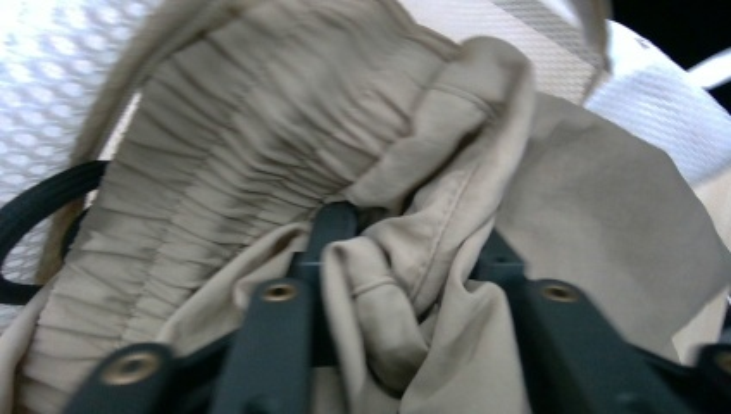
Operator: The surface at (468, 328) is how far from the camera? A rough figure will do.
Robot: Approximately 68 mm.
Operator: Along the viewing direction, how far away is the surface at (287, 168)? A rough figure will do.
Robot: Approximately 92 mm.
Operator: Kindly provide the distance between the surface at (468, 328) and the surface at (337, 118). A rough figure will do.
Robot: Approximately 52 mm.
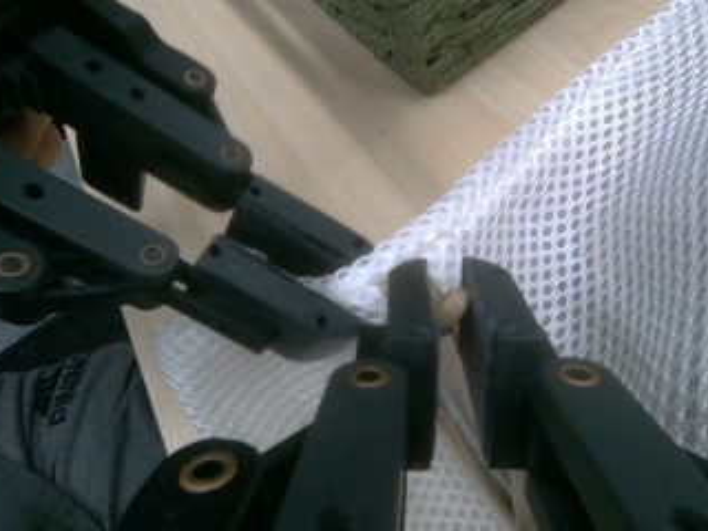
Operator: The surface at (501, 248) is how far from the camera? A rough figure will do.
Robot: Approximately 123 mm.
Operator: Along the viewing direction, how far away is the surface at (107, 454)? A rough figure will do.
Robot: Approximately 281 mm.
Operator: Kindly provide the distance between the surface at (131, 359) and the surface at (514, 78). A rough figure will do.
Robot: Approximately 280 mm.
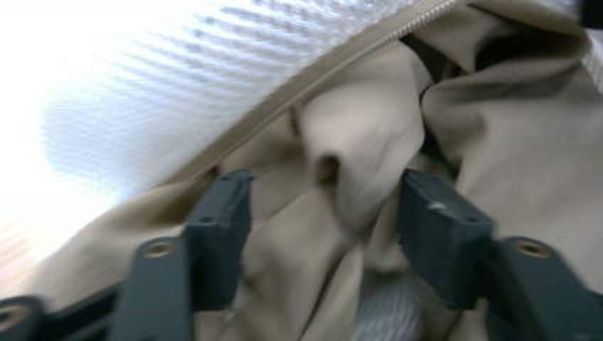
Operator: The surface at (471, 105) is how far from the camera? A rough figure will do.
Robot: Approximately 113 mm.
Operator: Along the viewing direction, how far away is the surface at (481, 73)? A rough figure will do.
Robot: Approximately 113 mm.
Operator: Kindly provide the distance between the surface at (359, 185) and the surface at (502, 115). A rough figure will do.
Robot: Approximately 67 mm.
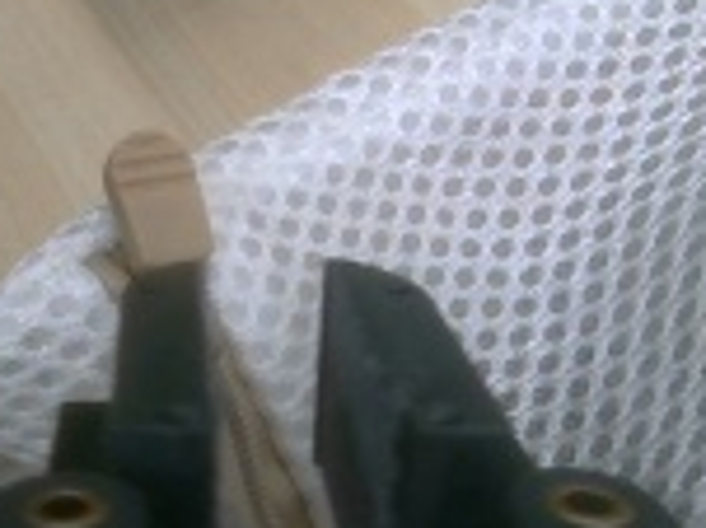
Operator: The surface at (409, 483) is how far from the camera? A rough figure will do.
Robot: Approximately 71 mm.
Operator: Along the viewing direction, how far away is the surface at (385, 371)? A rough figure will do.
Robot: Approximately 77 mm.
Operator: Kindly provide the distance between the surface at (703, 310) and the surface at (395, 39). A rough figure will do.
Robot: Approximately 100 mm.
